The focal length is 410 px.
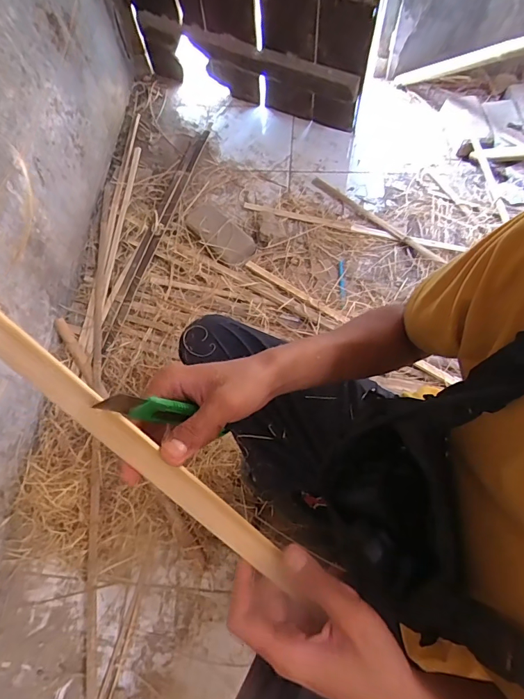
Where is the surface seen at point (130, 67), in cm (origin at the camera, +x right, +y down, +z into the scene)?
(-45.7, -98.0, 142.6)

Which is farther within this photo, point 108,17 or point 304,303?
point 108,17

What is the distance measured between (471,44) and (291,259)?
3.611ft

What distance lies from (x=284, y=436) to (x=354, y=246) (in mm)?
700

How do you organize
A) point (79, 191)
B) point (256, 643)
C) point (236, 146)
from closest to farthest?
point (256, 643) → point (79, 191) → point (236, 146)

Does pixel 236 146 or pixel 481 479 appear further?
pixel 236 146

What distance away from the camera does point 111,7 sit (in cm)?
130.3

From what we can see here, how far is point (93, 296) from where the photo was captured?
3.674ft

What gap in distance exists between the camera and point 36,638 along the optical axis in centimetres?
86.3

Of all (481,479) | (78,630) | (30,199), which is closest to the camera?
(481,479)

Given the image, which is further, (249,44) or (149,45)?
(149,45)

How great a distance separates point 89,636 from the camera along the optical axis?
0.849 meters

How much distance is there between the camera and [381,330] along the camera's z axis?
0.487m

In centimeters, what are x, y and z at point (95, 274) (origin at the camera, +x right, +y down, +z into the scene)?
(-47.2, -21.4, 116.7)

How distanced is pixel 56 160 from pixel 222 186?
0.469 metres

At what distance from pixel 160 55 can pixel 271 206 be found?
0.748m

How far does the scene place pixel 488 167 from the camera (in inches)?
51.07

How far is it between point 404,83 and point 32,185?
1.294 metres

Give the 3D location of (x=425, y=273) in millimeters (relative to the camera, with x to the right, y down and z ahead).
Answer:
(456, -212, 1145)

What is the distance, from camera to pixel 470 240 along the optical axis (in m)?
1.167

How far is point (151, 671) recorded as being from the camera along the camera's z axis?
2.741 feet

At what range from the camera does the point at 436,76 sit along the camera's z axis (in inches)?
54.62

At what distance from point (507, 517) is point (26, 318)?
1.023m
